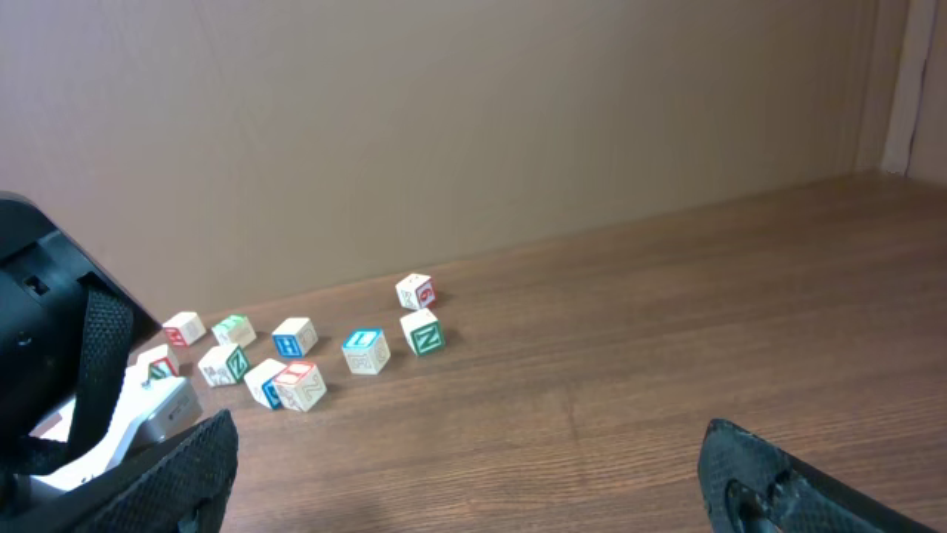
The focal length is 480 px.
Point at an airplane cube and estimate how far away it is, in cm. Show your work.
Pixel: (366, 353)
Opposite edges: (359, 331), (374, 374)
Size in pixels = √((374 − 359)² + (374 − 331)²) = 46 px
True size ≈ 4.3 cm
Distance = focal length × true size / size in pixels = 480 × 4.3 / 46 = 44.9 cm
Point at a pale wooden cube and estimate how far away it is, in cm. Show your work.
Pixel: (301, 385)
Opposite edges: (281, 403), (318, 370)
Size in pixels = √((318 − 281)² + (403 − 370)²) = 50 px
True size ≈ 4.3 cm
Distance = focal length × true size / size in pixels = 480 × 4.3 / 50 = 41.3 cm
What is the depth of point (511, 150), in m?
0.594
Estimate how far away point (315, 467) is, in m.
0.353
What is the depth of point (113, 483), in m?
0.066
